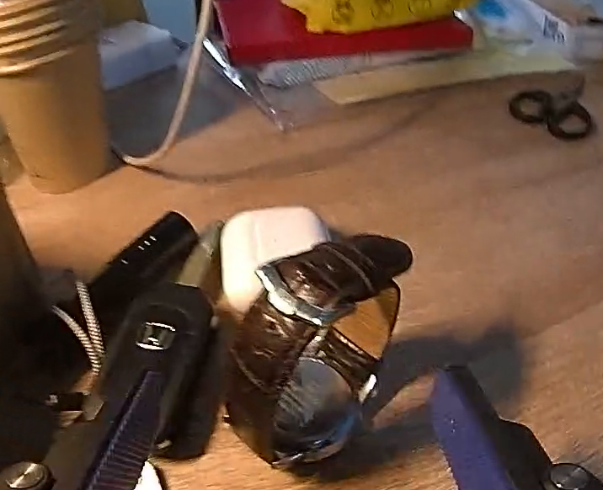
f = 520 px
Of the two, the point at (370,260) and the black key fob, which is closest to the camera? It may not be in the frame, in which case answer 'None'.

The point at (370,260)

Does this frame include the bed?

No

